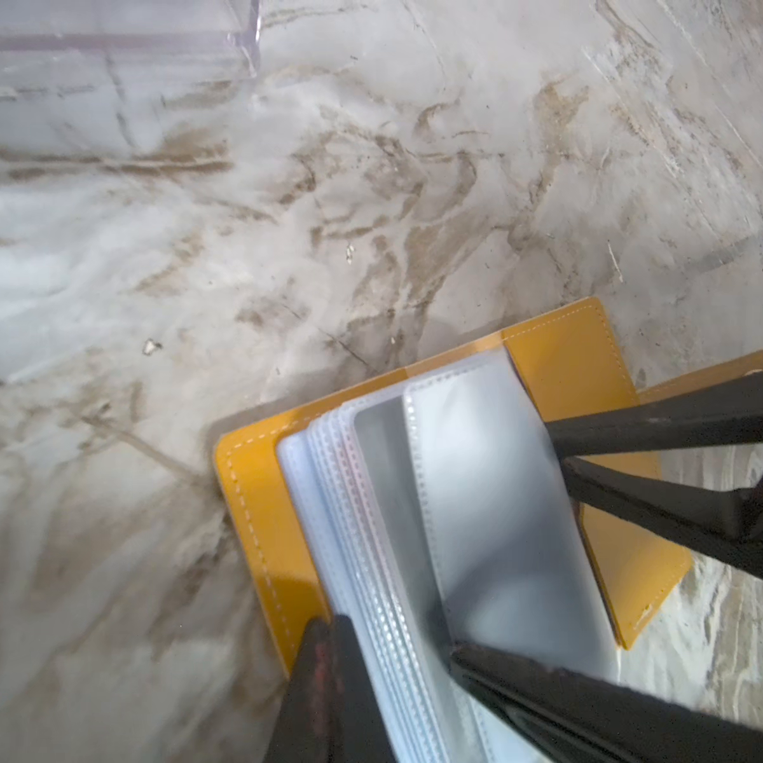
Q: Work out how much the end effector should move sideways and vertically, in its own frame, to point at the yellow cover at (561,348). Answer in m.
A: right by 0.081 m, up by 0.037 m
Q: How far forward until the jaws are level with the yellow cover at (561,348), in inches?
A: about 3.0 in
